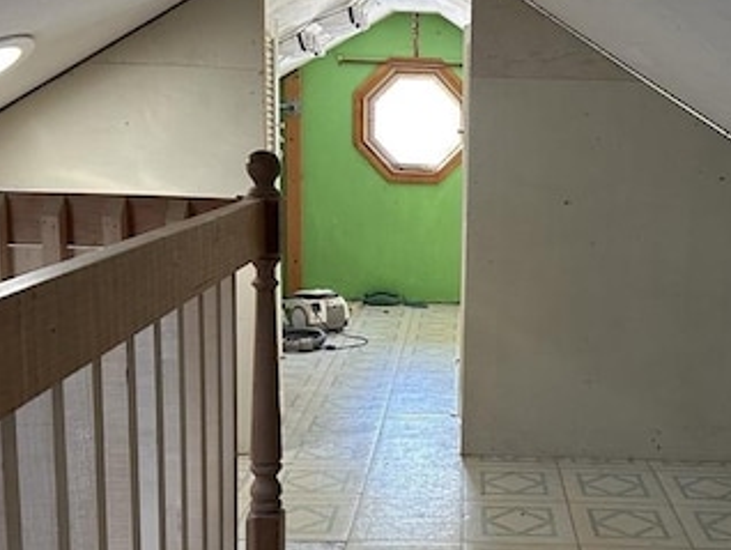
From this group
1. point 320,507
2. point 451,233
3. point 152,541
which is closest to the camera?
point 152,541

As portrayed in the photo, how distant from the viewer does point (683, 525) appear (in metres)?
2.65

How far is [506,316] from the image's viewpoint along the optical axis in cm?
325

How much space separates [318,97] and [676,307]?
3.76 meters

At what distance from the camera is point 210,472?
1775 mm

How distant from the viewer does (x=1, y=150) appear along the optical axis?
11.1 feet

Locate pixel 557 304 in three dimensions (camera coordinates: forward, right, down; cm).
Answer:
(321, 66, 10)

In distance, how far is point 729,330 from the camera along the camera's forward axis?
314cm

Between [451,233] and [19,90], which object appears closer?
[19,90]

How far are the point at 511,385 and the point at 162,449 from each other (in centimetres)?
199

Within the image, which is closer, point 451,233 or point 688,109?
point 688,109

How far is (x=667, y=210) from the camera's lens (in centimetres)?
313

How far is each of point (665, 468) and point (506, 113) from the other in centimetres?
132

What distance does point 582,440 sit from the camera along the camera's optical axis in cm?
325

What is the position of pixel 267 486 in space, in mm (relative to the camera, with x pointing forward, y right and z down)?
(2231, -222, 493)

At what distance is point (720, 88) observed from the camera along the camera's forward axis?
7.73 ft

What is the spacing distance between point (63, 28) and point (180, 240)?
1.63 meters

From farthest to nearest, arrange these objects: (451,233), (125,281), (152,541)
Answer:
(451,233) → (152,541) → (125,281)

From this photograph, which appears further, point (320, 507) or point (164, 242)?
point (320, 507)

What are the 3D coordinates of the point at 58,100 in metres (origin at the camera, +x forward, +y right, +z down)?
(3.37, -1.00, -0.57)

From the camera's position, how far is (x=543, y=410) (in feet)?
10.7

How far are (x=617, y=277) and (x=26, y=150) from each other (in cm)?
202

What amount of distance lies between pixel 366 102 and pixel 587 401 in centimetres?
363
